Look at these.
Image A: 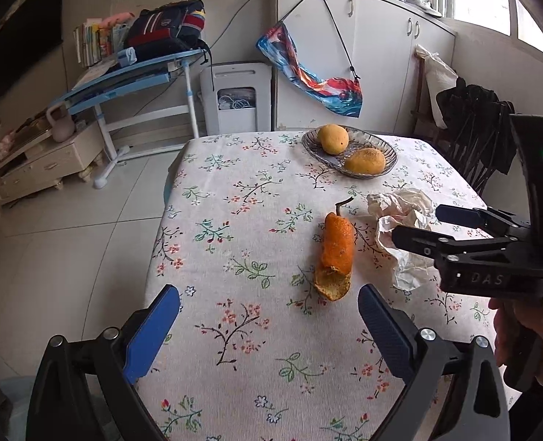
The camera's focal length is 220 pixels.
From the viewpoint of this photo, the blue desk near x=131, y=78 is 68.1 cm away.
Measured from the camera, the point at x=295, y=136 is 35.8 cm away.
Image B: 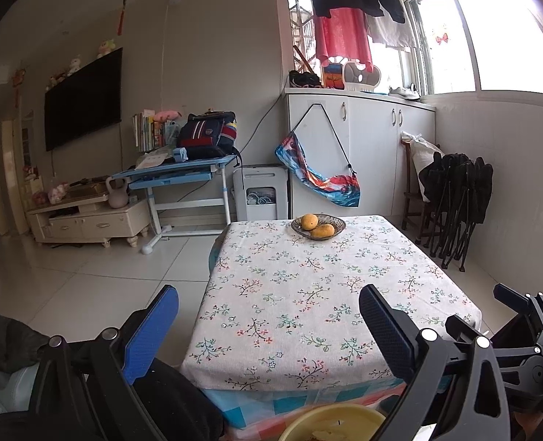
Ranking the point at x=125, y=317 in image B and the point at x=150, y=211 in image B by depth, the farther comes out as the point at x=150, y=211 in image B.
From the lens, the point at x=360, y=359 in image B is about 24.0 cm away.
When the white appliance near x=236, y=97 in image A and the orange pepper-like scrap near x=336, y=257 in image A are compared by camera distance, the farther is the white appliance.
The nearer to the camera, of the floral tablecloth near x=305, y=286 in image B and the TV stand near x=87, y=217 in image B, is the floral tablecloth.
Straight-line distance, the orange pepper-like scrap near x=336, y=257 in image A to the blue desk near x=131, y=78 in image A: 104.6 cm.
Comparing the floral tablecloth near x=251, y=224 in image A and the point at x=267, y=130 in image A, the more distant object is the point at x=267, y=130 in image A.
